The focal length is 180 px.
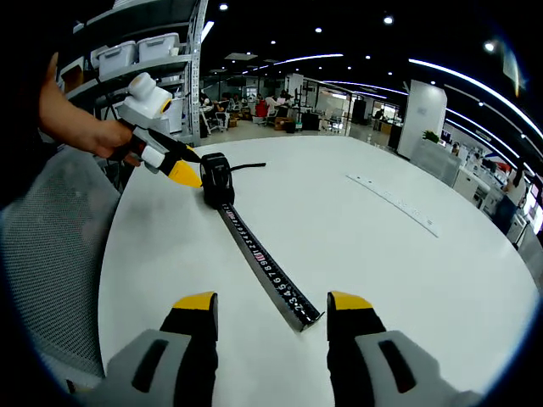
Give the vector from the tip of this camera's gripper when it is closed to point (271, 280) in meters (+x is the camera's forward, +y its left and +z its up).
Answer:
(0.055, 0.006, -0.013)

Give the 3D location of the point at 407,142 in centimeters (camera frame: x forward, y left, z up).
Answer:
(368.9, -368.2, 188.3)

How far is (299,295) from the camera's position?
0.165 m

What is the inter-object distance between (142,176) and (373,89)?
6.871m

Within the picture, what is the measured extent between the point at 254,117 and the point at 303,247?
211.51 inches

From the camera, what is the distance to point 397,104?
4112 mm

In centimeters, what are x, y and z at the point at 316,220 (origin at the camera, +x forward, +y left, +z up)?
(29.2, -7.1, -1.6)

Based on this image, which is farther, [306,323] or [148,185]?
[148,185]

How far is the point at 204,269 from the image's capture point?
199 millimetres

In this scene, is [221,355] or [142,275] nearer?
[221,355]

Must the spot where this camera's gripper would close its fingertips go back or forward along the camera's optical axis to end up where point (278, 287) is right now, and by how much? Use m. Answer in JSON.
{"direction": "forward", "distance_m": 0.048}

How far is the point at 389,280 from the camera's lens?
19.2 cm

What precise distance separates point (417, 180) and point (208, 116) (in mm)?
4533

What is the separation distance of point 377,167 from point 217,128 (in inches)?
178.09

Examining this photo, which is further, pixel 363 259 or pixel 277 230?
pixel 277 230

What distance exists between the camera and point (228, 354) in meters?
0.120

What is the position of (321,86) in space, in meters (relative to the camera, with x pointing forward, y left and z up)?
(4.981, -1.621, 4.292)

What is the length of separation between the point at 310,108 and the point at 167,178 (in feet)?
18.625

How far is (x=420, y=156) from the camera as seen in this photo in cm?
107.2

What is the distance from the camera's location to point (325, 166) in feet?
1.635

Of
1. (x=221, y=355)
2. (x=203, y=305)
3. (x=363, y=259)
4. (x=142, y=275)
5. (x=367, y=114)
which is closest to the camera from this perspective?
(x=203, y=305)

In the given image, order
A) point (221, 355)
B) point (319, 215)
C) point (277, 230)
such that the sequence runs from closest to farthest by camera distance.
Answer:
point (221, 355) → point (277, 230) → point (319, 215)

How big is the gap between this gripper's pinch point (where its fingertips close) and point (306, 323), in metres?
0.051

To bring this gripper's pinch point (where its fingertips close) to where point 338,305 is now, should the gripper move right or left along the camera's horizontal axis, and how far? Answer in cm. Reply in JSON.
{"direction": "right", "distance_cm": 3.1}

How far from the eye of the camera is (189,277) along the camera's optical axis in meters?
0.186

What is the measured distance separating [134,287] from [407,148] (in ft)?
18.162

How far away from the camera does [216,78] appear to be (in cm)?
467.2
